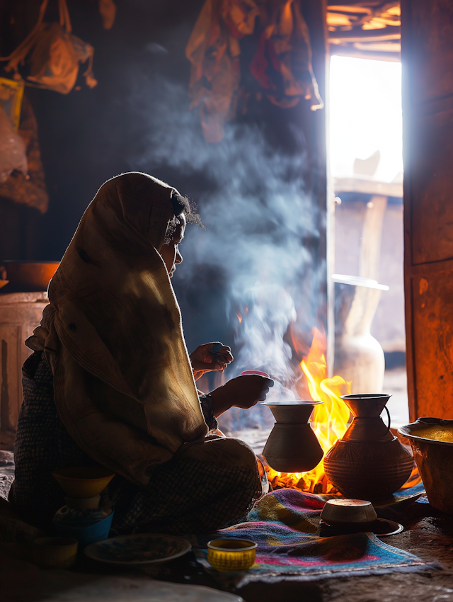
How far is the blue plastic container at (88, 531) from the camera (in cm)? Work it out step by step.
Edges: (55, 529), (112, 519)
Actual size ≈ 23.0 cm
Size in the image = sqrt((112 - 55)^2 + (529 - 519)^2) = 58 px
Focal length ≈ 520 px
Distance = focal length * actual size / size in the image = 520 * 23.0 / 58 = 206.2 cm
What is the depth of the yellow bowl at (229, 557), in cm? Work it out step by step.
Edges: (207, 554), (255, 554)
Actual size ≈ 18.2 cm
Size in the image = 255 - 207 = 48 px
Distance = focal length * actual size / size in the image = 520 * 18.2 / 48 = 197.2 cm
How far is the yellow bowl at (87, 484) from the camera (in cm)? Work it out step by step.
Edges: (51, 474), (114, 474)
Actual size ≈ 25.0 cm
Size in the image = 114 - 51 = 63 px
Distance = focal length * actual size / size in the image = 520 * 25.0 / 63 = 206.3 cm
